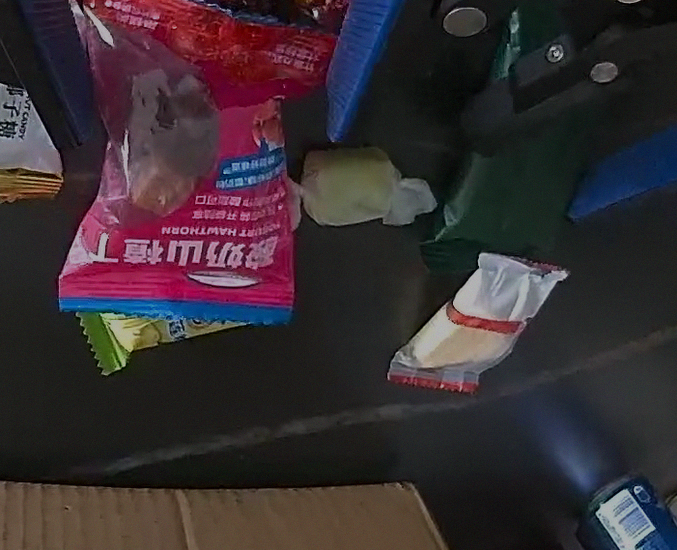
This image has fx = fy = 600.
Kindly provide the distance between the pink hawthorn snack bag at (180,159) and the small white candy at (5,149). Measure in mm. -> 43 mm
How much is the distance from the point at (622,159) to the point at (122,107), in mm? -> 151 mm
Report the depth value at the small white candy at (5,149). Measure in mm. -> 114 mm
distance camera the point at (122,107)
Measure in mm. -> 105 mm
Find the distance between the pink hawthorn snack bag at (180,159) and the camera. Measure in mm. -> 109 mm
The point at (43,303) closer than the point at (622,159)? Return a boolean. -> true
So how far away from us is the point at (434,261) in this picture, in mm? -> 182 mm
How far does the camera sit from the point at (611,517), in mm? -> 337 mm
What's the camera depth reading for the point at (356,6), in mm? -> 94 mm
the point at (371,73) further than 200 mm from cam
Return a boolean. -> false
